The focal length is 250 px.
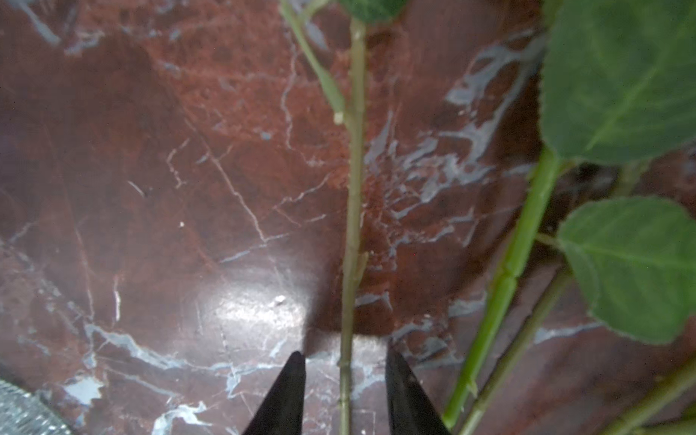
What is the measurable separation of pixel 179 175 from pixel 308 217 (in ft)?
0.156

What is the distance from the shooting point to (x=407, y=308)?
9.2 cm

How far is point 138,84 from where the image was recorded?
0.082 meters

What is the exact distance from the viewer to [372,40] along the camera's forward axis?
7.3 cm

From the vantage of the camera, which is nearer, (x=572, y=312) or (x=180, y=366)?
(x=572, y=312)

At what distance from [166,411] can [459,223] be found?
14.9 cm

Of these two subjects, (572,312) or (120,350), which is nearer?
(572,312)

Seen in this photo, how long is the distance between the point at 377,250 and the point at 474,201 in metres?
0.034

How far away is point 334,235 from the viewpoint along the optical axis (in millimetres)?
88

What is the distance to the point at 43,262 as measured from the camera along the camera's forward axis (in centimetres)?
10.2

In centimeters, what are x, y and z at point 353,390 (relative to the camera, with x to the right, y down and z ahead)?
(0.2, 6.6, 10.3)

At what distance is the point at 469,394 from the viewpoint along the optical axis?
0.099 meters

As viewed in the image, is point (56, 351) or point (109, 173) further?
point (56, 351)

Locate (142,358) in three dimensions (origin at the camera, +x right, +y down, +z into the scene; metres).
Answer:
(-0.090, 0.058, 0.109)

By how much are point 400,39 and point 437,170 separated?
0.037 m

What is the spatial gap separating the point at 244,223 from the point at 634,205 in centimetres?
11.1

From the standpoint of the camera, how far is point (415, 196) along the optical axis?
83mm

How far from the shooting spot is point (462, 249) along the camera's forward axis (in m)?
0.085

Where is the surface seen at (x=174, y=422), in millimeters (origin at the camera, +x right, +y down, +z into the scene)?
(-81, 90, 117)

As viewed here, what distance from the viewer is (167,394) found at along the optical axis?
113mm

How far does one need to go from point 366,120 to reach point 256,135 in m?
0.036
